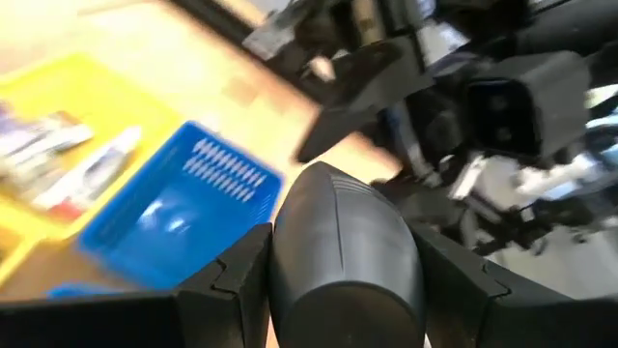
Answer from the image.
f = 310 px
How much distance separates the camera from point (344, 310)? 0.069 m
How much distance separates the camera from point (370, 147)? 0.578 m
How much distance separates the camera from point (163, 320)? 0.040 m
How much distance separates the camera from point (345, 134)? 0.156 m
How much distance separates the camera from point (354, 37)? 0.195 m
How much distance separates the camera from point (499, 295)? 0.061 m
